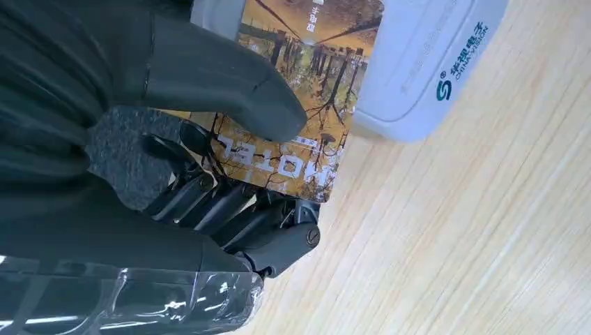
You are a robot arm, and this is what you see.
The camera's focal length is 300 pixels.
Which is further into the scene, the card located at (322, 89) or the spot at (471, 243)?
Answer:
The spot at (471, 243).
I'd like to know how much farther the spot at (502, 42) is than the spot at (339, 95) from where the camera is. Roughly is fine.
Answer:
Approx. 41 millimetres.
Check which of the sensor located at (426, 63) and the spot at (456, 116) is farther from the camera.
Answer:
The spot at (456, 116).
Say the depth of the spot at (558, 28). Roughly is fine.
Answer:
Approx. 164 millimetres.
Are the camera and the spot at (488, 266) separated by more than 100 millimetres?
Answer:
Yep.
